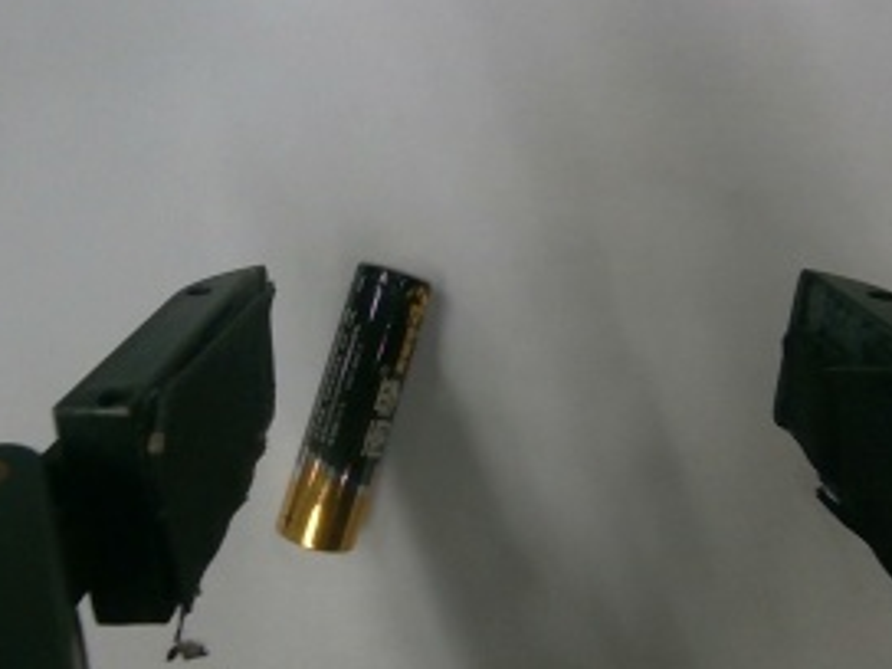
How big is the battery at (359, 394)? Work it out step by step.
Actual size: about 4.9 cm
Edge pixels: (312, 548), (397, 273)
Size in the image = sqrt((397 - 312)^2 + (548 - 273)^2) = 288 px
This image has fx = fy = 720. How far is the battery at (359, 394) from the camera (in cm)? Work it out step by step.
Distance from the camera = focal length * actual size / size in the image = 720 * 4.9 / 288 = 12.3 cm
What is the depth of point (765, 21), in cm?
14.3
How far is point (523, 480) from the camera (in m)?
0.13
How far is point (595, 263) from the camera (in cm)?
13.8
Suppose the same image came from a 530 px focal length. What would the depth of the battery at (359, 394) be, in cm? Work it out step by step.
Distance from the camera = focal length * actual size / size in the image = 530 * 4.9 / 288 = 9.0 cm
